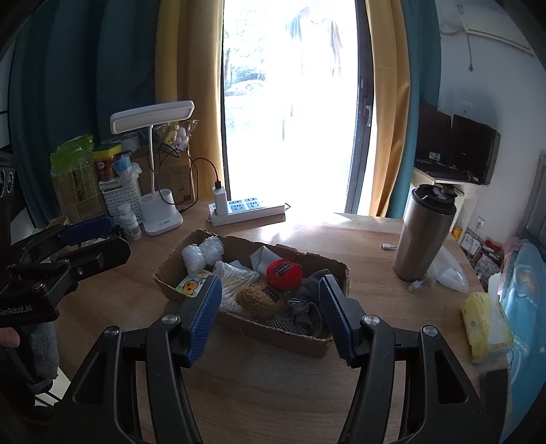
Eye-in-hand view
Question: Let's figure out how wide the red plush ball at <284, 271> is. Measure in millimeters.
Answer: About 51 millimeters, judging by the image.

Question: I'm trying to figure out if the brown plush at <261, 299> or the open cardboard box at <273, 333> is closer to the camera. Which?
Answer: The closer one is the open cardboard box.

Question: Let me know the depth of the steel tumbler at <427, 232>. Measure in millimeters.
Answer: 262 millimeters or so.

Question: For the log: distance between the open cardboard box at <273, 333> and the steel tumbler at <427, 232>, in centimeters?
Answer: Straight line: 26.9 centimeters.

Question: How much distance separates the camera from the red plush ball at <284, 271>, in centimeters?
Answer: Around 27.9 centimeters.

